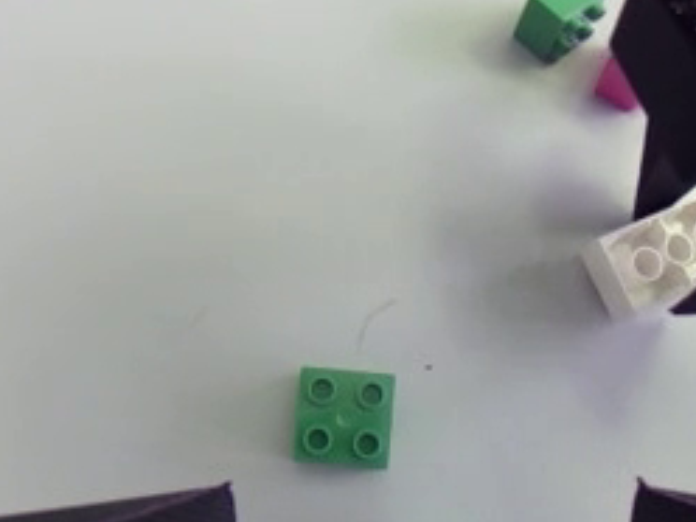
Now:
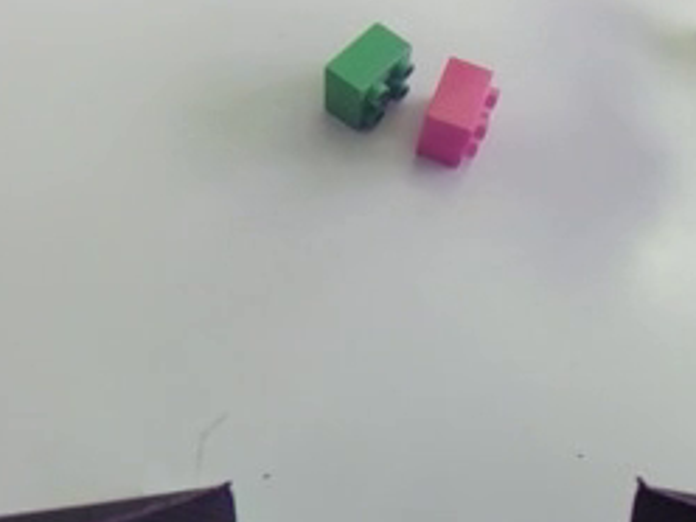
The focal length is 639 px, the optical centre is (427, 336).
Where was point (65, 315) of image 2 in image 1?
[233, 184]
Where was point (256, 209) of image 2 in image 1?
[444, 114]
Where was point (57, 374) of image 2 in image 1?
[215, 241]
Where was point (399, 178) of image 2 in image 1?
[579, 111]
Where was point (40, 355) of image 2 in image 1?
[199, 219]
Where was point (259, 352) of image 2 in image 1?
[436, 247]
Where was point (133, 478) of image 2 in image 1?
[286, 355]
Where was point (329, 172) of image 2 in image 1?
[515, 94]
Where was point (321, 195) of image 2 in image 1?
[506, 112]
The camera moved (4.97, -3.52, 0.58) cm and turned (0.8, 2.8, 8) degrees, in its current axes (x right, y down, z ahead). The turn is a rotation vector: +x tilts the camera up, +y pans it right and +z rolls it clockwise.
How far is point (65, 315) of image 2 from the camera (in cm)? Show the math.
In image 1: (233, 184)
Lens distortion: too large to triangulate
Depth by eye: about 22.4 cm
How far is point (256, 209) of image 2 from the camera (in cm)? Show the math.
In image 1: (444, 114)
Lens distortion: too large to triangulate
Depth by eye: about 24.3 cm
